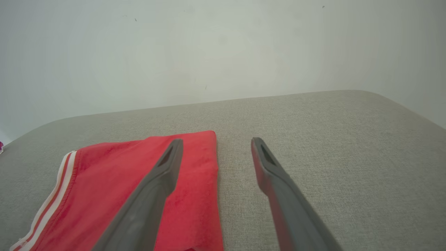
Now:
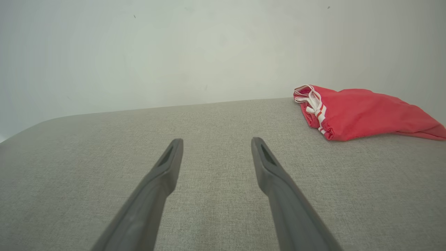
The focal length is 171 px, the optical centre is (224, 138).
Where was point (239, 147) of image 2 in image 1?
[236, 141]
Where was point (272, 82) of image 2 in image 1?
[269, 81]
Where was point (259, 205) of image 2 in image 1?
[253, 191]
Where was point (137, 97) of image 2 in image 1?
[139, 97]
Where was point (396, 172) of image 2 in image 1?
[384, 160]
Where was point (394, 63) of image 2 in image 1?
[389, 60]
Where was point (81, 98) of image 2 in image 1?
[84, 100]
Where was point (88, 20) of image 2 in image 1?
[91, 24]
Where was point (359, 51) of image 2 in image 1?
[353, 48]
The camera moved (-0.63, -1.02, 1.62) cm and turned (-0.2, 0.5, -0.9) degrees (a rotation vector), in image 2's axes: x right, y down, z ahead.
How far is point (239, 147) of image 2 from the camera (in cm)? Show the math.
Same point in image 1: (236, 141)
Lens distortion: small
Corrected for the turn = (236, 141) rotated by (0.2, -0.5, 0.9) degrees = (234, 141)
Disparity in y = 141 - 147 = -6 px, too small to triangulate
Estimated depth: about 27.1 cm
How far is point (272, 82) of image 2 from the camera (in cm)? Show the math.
Same point in image 1: (269, 81)
Lens distortion: small
Corrected for the turn = (269, 81) rotated by (0.2, -0.5, 0.9) degrees = (268, 81)
Disparity in x = 268 - 272 = -4 px, too small to triangulate
Estimated depth: about 58.7 cm
